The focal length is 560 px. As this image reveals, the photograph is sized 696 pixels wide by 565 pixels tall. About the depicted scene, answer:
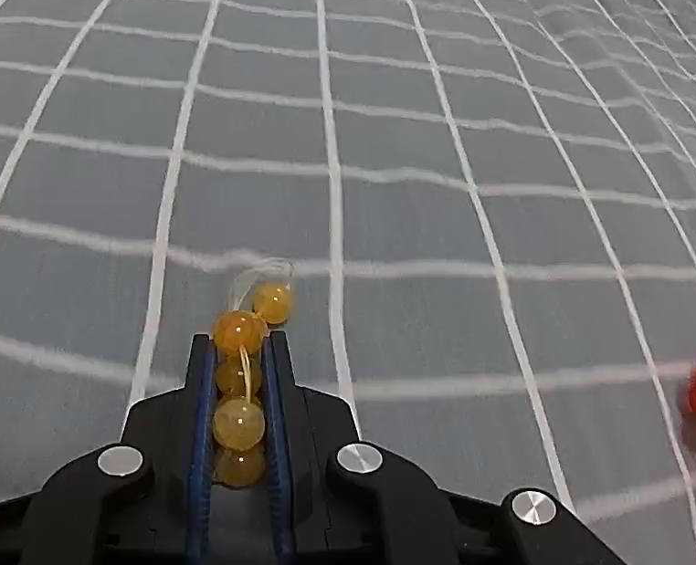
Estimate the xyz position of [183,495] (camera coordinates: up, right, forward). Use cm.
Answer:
(-3.0, -2.2, 7.2)

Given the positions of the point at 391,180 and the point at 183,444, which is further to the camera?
the point at 391,180

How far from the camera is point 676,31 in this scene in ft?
1.331

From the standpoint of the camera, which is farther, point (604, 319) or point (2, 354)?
point (604, 319)

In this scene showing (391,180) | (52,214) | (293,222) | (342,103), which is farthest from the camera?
(342,103)

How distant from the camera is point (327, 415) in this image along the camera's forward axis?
0.092 metres

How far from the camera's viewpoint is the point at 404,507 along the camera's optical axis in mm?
68

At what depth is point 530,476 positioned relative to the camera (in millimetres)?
125

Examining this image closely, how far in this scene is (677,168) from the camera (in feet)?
0.794

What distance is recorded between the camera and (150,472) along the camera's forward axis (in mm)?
73

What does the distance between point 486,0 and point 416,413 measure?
0.283m

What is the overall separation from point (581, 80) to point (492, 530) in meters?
0.267

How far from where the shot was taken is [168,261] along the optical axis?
0.138m

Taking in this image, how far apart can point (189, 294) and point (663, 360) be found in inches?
5.74

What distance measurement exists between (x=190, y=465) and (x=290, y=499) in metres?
0.017

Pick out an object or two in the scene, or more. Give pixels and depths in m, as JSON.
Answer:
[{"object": "white grid", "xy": [241, 35], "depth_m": 0.217}]

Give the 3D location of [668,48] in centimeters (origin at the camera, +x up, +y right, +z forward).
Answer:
(17.3, 26.7, 37.0)

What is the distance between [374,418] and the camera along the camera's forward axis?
0.126 metres
